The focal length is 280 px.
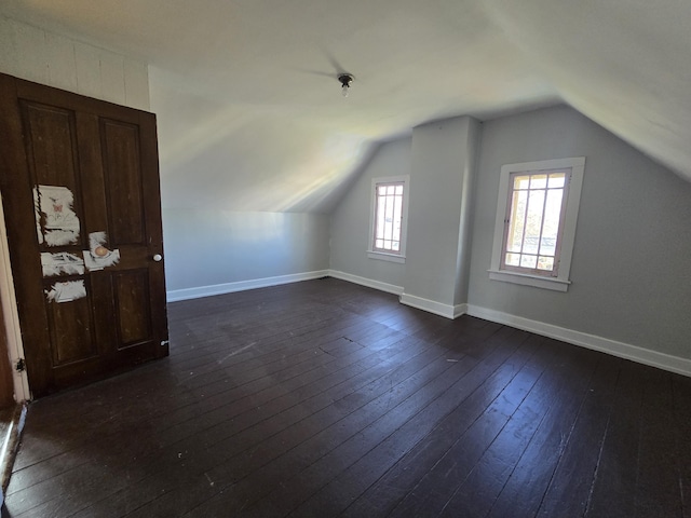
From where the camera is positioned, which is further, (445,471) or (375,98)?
(375,98)

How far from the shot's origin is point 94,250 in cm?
209

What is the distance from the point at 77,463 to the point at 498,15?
331 centimetres

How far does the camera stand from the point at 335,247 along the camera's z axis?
6.00 m

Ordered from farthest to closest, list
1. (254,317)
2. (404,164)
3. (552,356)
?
(404,164) → (254,317) → (552,356)

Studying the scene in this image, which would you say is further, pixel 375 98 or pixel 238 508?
pixel 375 98

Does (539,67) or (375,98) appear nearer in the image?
(539,67)

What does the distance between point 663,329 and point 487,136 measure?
8.75 ft

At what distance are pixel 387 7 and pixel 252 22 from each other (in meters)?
0.82

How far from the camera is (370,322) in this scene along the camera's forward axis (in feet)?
11.8

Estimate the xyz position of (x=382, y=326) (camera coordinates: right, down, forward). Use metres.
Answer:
(0.45, 0.82, 3.45)

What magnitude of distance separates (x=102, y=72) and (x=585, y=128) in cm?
431

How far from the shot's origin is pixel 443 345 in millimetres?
2955

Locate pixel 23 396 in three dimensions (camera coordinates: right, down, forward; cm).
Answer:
(-216, 92, 191)

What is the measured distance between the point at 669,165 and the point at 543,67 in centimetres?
144

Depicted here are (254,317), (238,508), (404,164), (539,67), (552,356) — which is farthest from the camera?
(404,164)

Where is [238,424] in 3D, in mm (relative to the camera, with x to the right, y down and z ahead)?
(-681, 1051, 1803)

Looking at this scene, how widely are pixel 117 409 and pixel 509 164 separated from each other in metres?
4.39

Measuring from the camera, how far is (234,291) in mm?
4738

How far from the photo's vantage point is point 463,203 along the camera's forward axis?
3.61m

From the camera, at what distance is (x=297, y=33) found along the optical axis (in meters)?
1.84

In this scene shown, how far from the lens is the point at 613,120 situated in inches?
86.7

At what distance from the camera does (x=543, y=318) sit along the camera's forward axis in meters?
3.28
